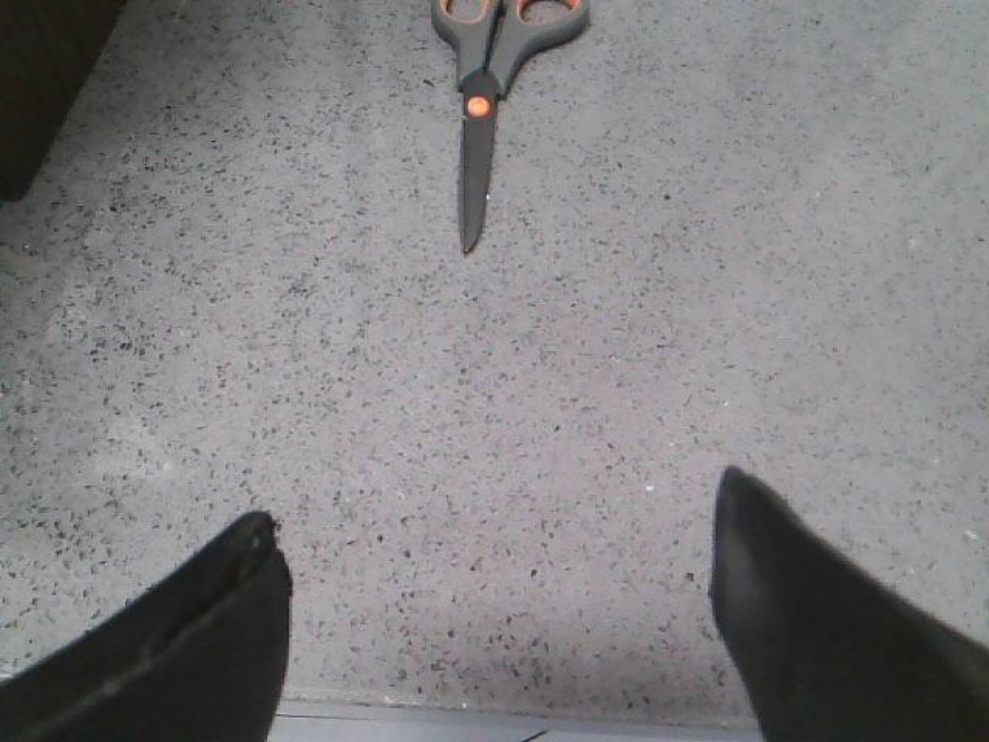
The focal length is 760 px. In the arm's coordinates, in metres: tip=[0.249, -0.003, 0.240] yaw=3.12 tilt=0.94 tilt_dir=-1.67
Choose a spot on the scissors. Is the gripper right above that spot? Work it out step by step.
Scissors: at (492, 42)
Where the gripper would land: (466, 705)
Gap right in the picture ≈ 0.010 m
Gap up in the picture ≈ 0.298 m
Picture right, in the arm's axes = (cos(yaw), sin(yaw)) = (cos(3.12), sin(3.12)) = (-1.000, 0.022)
Picture up, in the arm's axes = (-sin(yaw), cos(yaw)) = (-0.022, -1.000)
Move = gap right × picture right + gap up × picture up = 0.010 × (-1.000, 0.022) + 0.298 × (-0.022, -1.000) = (-0.017, -0.298) m
New position = tip + move = (0.249, -0.003) + (-0.017, -0.298) = (0.232, -0.301) m
Length of the move = √((-0.017)² + (-0.298)²) = 0.298 m
Lined up (within 0.02 m)? 0.298 ≥ 0.02, so no
